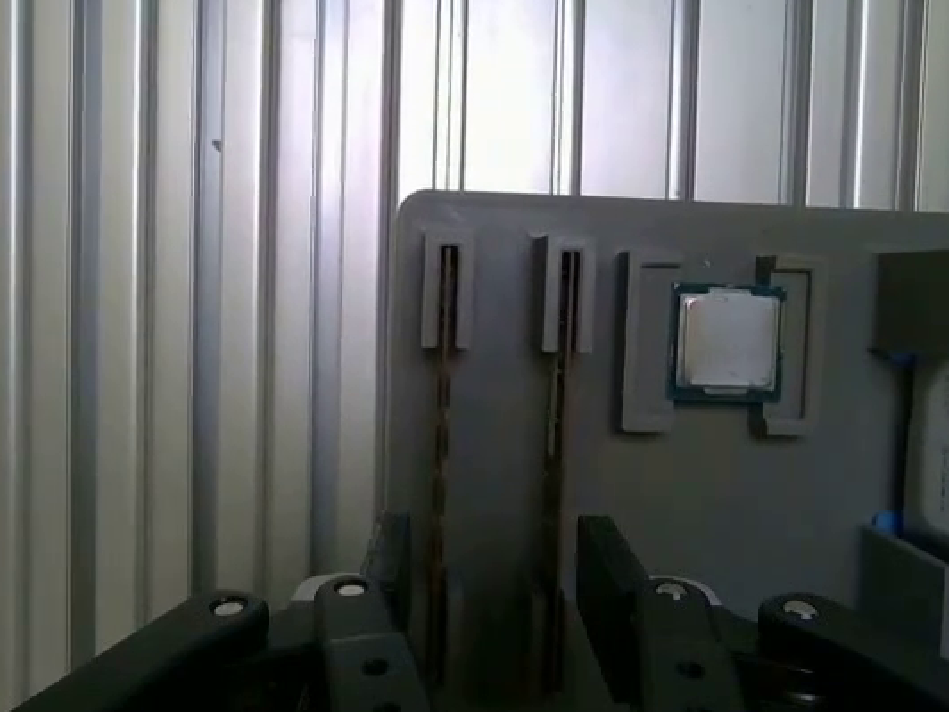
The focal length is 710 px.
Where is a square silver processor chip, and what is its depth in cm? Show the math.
Pixel: (726, 327)
Endpoints: (726, 393), (729, 288)
Span in pixels = sqrt((729 - 726)^2 + (393 - 288)^2) = 105 px
True span ≈ 3.3 cm
Depth = focal length * true span / span in pixels = 710 * 3.3 / 105 = 22.3 cm
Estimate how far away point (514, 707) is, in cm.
23.3
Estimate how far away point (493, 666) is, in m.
0.23
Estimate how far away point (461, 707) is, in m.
0.23
